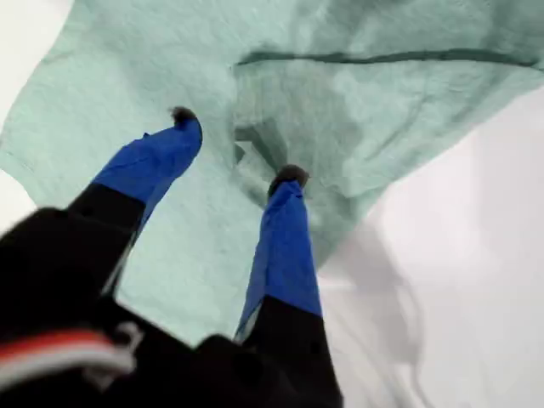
> Taking depth into account, what's the distance between the spot at 397,377 and the spot at 412,380? Reply in plain English.
Straight-line distance, the spot at 397,377 to the spot at 412,380: 0.4 inches.
> I want to know how far the spot at 436,360 is from the spot at 25,41. Answer in a sentence.
The vector from the spot at 436,360 to the spot at 25,41 has a length of 13.9 inches.
> Is the spot at 524,288 set back farther from the camera than the spot at 412,380?
No
> Which is farther out, the spot at 495,210 or the spot at 397,377? Answer in a sentence.
Between the spot at 495,210 and the spot at 397,377, the more distant from the lens is the spot at 397,377.
> For this image, determine the depth of the spot at 25,41. Answer in a sentence.
Relative to the camera, the spot at 25,41 sits at a depth of 11.4 inches.
